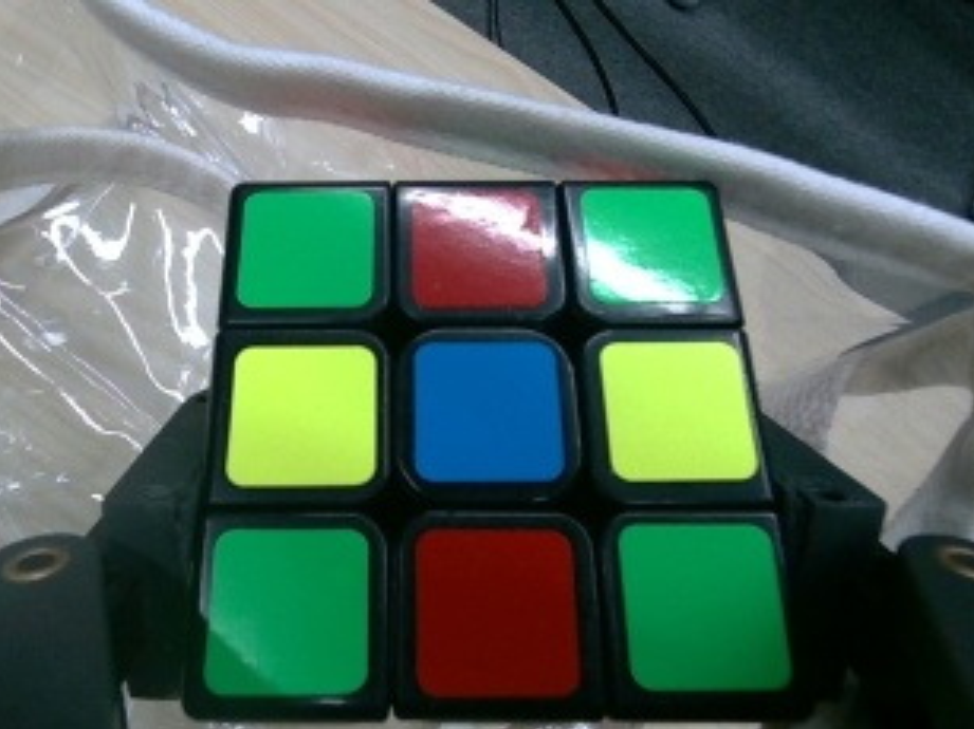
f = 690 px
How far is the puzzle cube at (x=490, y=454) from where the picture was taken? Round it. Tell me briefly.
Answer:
The camera is 7 cm from the puzzle cube at (x=490, y=454).
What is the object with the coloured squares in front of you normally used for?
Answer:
Solving as a puzzle
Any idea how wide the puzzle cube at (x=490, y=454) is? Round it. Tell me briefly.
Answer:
Looks like 5 cm.
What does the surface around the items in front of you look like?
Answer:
It is a light, wood-look surface, partly covered by clear plastic and white fabric-like material.
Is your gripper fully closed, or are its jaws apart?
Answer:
Open, with its jaws apart
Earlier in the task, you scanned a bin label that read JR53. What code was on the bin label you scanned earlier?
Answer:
JR53
